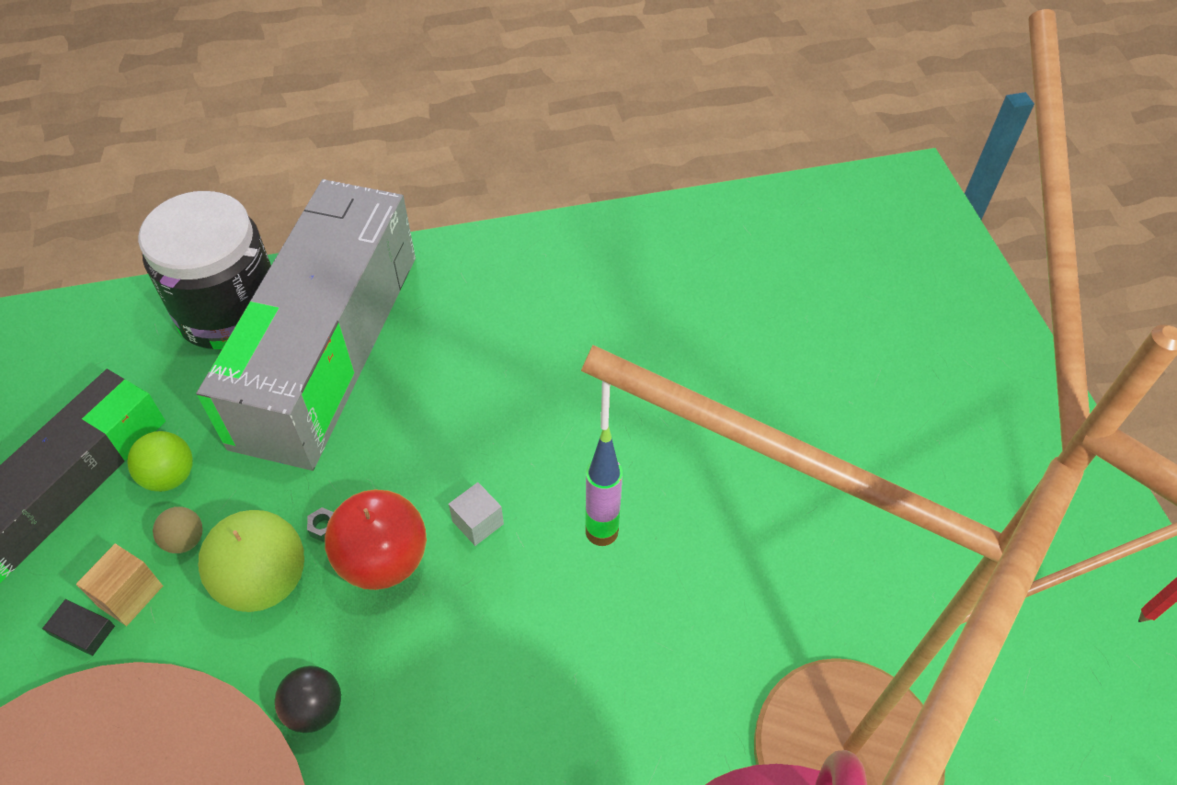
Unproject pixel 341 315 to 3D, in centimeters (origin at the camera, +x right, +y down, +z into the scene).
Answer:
(-17.8, -5.5, 73.0)

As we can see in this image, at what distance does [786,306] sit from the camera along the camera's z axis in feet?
2.737

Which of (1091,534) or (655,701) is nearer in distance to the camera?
(655,701)

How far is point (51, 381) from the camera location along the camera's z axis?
0.785 metres

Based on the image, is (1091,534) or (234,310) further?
(234,310)

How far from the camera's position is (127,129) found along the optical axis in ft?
7.187

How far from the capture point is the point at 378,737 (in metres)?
0.631

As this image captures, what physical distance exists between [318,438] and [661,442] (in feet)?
0.826

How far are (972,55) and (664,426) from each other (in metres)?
1.973

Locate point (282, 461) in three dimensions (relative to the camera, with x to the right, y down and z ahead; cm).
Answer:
(-22.4, 5.1, 74.1)

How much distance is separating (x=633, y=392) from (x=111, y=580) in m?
0.435

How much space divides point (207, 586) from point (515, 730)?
0.216 metres

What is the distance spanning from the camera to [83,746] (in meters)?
0.621

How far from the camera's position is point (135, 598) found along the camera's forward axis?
667 mm

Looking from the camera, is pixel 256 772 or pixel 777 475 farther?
pixel 777 475

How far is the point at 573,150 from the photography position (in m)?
2.163

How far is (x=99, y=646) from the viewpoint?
0.663m

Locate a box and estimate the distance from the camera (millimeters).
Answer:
(311, 326), 722 millimeters
